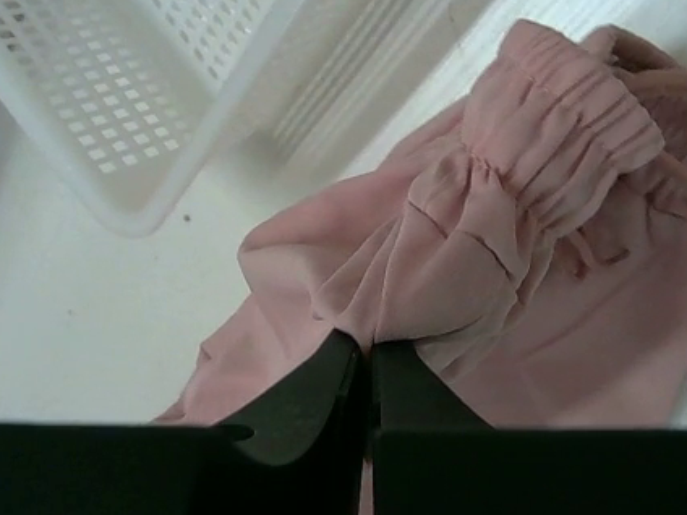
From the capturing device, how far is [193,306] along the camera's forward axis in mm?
506

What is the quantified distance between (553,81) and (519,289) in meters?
0.048

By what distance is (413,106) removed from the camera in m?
0.343

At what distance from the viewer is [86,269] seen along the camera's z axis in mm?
576

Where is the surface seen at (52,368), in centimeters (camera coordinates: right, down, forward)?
(-29.1, 11.1, 66.6)

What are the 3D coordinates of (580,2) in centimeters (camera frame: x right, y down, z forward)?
(10.9, -11.7, 27.8)

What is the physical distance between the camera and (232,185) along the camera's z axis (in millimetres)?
442

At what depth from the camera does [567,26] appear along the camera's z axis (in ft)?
0.935

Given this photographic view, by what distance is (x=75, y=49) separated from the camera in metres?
0.398

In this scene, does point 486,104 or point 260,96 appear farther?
point 260,96

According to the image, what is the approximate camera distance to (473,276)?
0.130 meters

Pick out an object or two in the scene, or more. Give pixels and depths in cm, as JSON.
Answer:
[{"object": "gathered waist", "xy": [563, 153], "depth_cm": 13.6}]

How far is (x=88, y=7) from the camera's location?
1.371 ft

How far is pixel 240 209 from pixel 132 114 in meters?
0.094

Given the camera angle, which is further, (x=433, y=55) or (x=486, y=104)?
(x=433, y=55)

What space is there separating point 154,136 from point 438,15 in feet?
0.603

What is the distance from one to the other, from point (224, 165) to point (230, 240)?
0.176 feet

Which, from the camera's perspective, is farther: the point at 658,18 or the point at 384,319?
the point at 658,18
